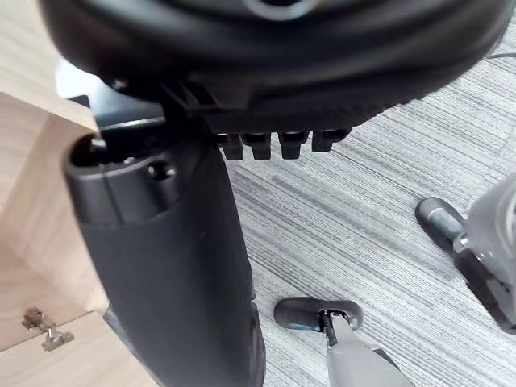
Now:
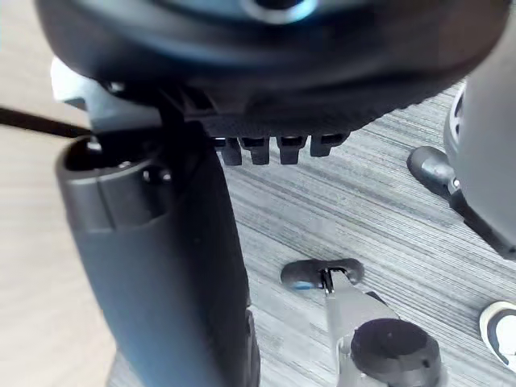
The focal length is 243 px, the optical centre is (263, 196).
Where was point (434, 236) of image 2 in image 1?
[436, 287]
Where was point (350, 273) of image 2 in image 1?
[350, 318]
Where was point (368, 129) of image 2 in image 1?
[379, 172]
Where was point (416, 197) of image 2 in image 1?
[421, 245]
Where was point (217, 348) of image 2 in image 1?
on the gripper
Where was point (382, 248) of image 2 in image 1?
[383, 294]
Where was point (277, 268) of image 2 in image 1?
[271, 302]
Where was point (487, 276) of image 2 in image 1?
[483, 334]
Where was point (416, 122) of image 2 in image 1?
[425, 173]
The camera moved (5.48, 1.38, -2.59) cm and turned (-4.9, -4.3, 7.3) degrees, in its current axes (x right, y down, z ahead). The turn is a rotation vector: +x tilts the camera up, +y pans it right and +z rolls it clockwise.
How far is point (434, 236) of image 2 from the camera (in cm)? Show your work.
In image 1: (436, 287)
Lens distortion: small
With the camera's turn undone = (436, 287) rotated by (4.9, 4.3, -7.3) degrees = (470, 244)
Disparity in x = 470 - 434 = 36 px
Pixels from centre = 470 - 263 = 207 px
Depth = (focal length × move right - pixels from centre × move ahead) / disparity = (243 × 5.48 - 207 × (-2.59)) / 36 = (1331.64 - (-536.13)) / 36 = 1867.77 / 36 = 51.9 cm
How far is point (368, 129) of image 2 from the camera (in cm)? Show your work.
In image 1: (379, 172)
Lens distortion: small
With the camera's turn undone = (379, 172) rotated by (4.9, 4.3, -7.3) degrees = (399, 133)
Disparity in x = 399 - 368 = 31 px
Pixels from centre = 399 - 263 = 136 px
Depth = (focal length × move right - pixels from centre × move ahead) / disparity = (243 × 5.48 - 136 × (-2.59)) / 31 = (1331.64 - (-352.24)) / 31 = 1683.88 / 31 = 54.3 cm
